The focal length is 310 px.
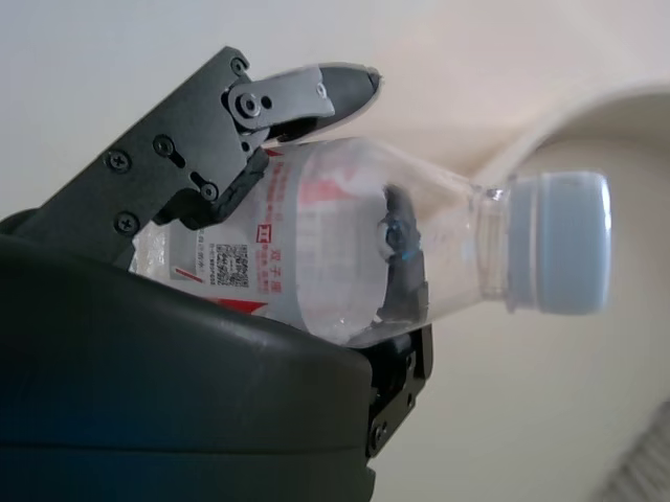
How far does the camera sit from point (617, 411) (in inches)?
10.83

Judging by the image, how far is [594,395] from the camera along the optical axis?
272mm

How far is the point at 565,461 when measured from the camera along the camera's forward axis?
0.909 ft

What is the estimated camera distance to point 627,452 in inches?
11.01

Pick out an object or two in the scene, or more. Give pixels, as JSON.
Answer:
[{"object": "clear bottle", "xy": [356, 245]}]

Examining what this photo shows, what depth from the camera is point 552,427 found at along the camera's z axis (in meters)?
0.272

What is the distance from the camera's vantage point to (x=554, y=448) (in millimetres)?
275

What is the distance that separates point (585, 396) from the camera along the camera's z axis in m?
0.271

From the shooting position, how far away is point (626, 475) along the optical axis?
0.275 meters
